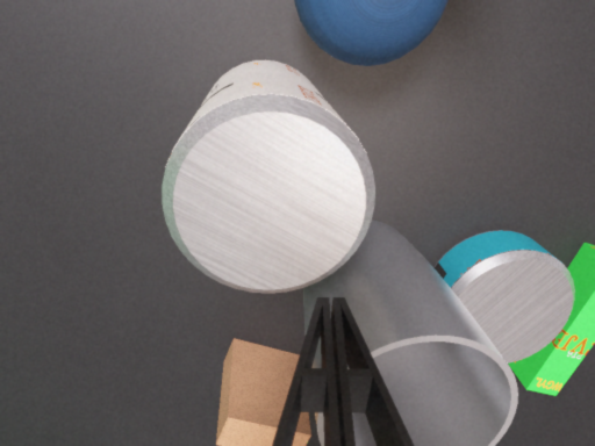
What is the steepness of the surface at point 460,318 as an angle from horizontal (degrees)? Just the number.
89
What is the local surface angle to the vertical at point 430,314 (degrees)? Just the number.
0
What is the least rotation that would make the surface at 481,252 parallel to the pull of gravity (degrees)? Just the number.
0
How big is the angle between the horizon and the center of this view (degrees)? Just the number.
65
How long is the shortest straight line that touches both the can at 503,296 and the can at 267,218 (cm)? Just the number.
11
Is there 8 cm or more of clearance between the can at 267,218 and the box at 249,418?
Yep
